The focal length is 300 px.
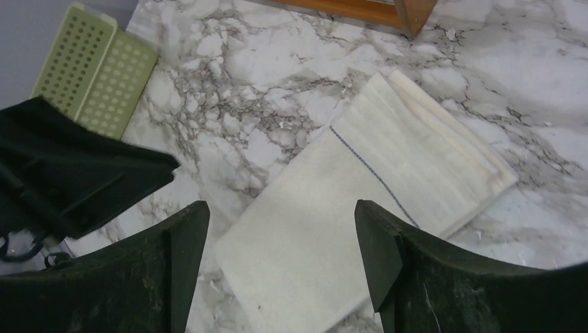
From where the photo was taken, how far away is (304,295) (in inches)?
12.01

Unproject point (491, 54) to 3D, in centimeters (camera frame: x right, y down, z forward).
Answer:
(18.0, -10.5, 27.4)

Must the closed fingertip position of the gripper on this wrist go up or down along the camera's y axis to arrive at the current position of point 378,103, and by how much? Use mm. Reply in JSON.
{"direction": "up", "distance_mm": 81}

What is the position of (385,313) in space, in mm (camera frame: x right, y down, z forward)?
(32, 52, 106)

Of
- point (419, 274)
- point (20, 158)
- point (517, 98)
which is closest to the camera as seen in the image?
point (419, 274)

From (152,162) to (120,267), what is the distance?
0.174m

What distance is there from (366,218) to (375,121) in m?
0.184

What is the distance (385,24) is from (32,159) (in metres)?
0.329

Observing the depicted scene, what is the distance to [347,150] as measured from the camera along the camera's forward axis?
0.306 metres

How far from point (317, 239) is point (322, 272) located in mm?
33

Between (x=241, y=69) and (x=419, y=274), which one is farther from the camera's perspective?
(x=241, y=69)

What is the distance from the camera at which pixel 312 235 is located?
1.024 feet

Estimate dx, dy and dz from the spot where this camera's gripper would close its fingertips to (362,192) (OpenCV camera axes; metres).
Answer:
(0.072, 0.005, 0.146)

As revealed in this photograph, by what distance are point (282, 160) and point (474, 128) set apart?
0.204 meters

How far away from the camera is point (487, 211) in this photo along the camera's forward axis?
0.837 feet

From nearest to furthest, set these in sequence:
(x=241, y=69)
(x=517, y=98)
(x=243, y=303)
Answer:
(x=517, y=98) < (x=243, y=303) < (x=241, y=69)

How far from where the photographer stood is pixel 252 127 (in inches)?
15.66

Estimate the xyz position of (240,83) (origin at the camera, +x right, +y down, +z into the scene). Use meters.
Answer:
(-0.078, -0.119, 0.421)

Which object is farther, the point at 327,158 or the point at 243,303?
the point at 243,303

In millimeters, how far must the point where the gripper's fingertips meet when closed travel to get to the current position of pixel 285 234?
187

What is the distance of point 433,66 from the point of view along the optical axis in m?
0.297

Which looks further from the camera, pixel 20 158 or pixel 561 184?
pixel 561 184

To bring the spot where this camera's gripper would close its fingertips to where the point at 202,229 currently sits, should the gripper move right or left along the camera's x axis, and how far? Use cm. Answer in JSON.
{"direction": "left", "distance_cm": 3.6}

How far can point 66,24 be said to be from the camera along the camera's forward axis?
0.558 meters

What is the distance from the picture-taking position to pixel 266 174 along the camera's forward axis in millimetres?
373

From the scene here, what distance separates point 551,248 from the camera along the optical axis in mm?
231

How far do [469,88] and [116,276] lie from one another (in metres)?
0.308
